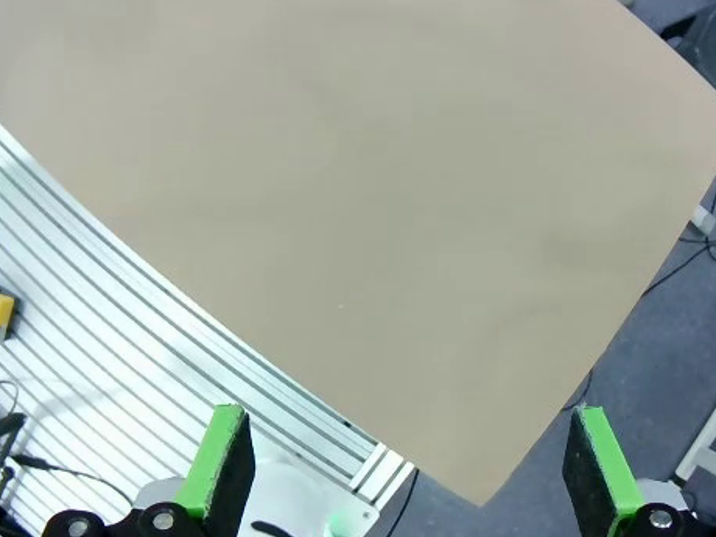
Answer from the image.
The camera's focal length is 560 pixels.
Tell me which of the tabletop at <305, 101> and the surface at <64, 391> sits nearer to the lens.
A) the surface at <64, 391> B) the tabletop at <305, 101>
B

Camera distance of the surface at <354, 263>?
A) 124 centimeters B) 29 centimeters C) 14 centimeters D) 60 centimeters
D

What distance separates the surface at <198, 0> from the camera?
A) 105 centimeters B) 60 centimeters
B

